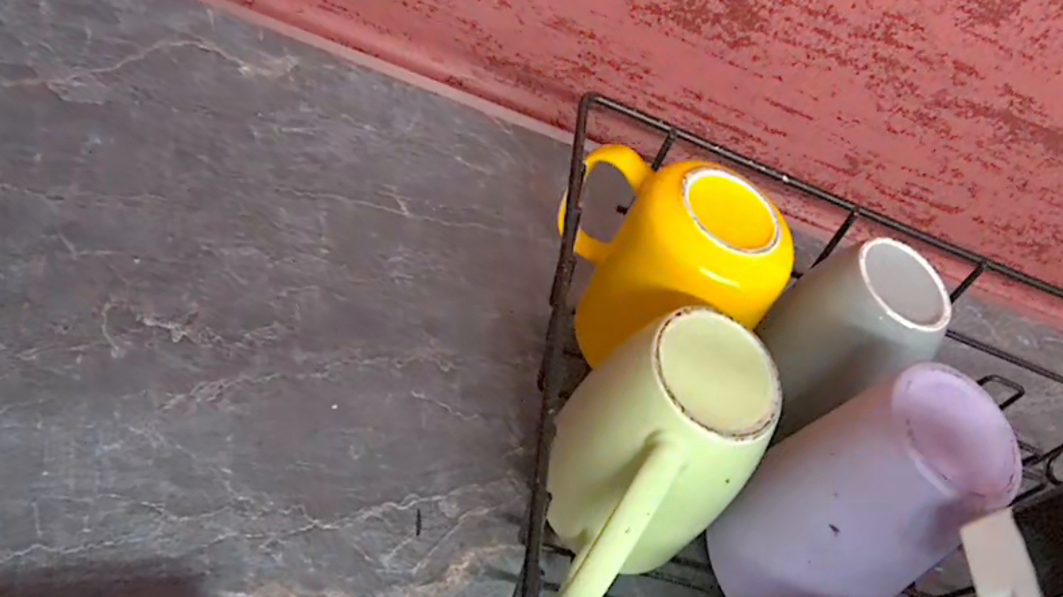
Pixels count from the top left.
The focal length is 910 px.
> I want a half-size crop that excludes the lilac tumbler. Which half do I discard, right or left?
right
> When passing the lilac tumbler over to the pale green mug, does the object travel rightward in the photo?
no
